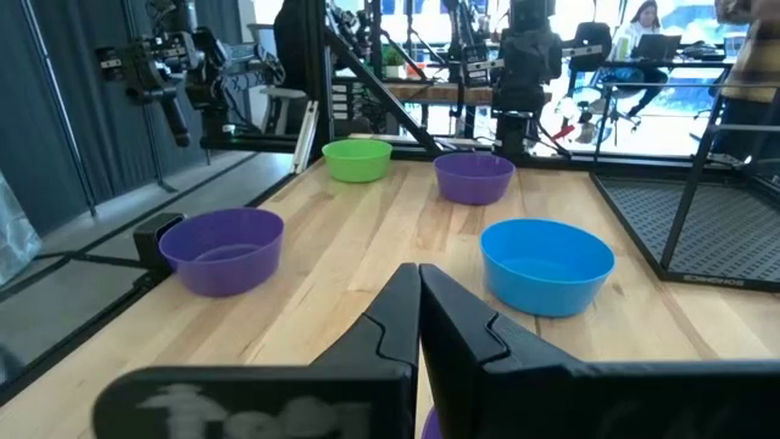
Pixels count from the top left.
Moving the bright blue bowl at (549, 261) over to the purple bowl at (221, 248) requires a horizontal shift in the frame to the left.
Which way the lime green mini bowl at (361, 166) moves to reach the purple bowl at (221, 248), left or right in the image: left.
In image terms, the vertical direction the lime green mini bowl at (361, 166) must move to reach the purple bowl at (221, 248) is down.
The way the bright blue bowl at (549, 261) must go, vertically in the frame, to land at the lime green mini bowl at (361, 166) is up.
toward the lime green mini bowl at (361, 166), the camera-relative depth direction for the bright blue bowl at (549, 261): farther
